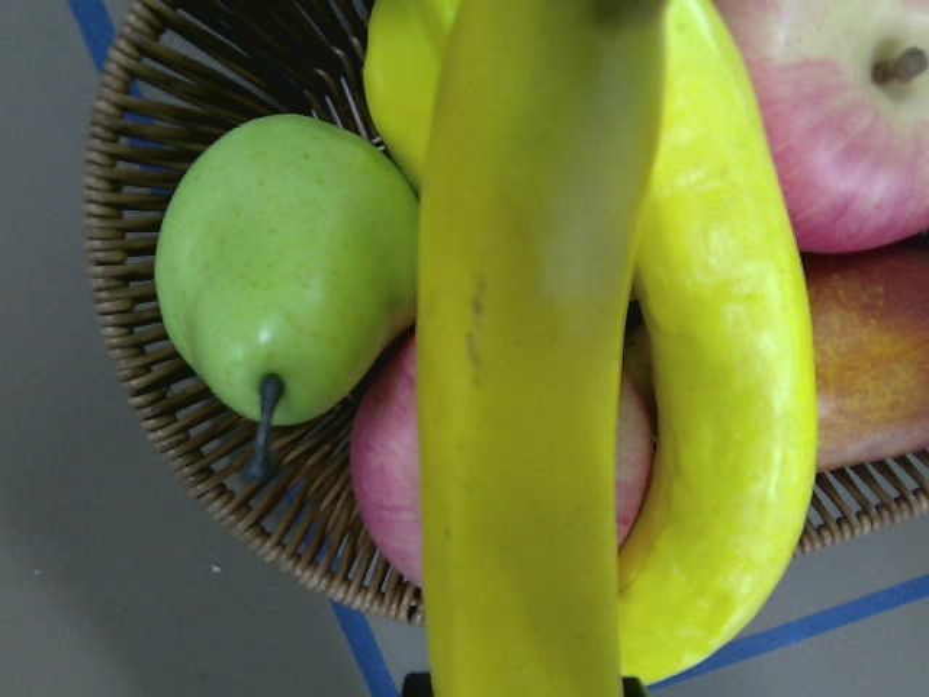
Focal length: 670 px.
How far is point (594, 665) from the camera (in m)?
0.13
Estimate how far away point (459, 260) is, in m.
0.13
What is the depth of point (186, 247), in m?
0.15
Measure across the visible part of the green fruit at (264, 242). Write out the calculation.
True size: about 6.3 cm
Opposite edges: (187, 172), (381, 349)
Apparent size = sqrt((381 - 187)^2 + (349 - 172)^2) = 263 px
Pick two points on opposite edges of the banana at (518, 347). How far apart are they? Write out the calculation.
True size: about 4.1 cm
Opposite edges: (419, 341), (618, 354)
Apparent size = sqrt((618 - 419)^2 + (354 - 341)^2) = 199 px
